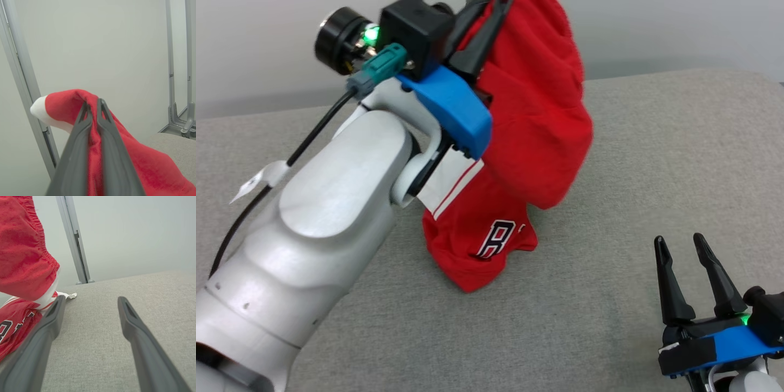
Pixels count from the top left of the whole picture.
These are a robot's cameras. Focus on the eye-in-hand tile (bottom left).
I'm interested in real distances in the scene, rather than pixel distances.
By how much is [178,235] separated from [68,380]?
0.69m

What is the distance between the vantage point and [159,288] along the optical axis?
32.2 cm

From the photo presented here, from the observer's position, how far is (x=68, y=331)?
0.807ft

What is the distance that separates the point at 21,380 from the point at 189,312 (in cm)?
27.5

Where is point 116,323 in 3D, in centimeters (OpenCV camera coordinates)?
(3.4, 5.3, 24.5)

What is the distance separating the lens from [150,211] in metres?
0.55

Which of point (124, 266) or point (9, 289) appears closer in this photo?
point (9, 289)

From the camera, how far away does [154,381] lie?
0.05 metres

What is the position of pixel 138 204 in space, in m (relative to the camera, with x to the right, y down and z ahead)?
(0.165, -0.366, 0.534)

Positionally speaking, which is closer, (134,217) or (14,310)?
(14,310)

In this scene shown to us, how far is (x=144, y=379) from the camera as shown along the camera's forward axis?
0.202 feet

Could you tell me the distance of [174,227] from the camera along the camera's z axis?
1.885 feet

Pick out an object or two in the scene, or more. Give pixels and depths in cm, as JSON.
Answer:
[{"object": "metal frame post", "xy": [75, 242], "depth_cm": 62.8}]

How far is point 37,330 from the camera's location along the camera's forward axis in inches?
2.85

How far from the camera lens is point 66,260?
666mm

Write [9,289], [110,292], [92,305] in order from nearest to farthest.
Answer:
1. [9,289]
2. [92,305]
3. [110,292]

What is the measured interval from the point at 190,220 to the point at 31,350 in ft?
2.41

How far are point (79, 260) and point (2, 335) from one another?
1.733 ft
